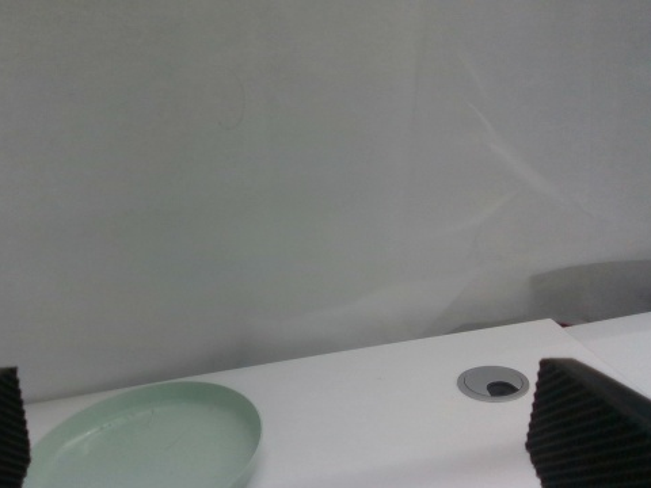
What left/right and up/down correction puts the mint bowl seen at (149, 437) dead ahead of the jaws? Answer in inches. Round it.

4 to the left, 10 down

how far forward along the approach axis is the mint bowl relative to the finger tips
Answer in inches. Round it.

13

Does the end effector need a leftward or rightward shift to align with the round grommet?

right

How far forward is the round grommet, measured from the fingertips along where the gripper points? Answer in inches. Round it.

14

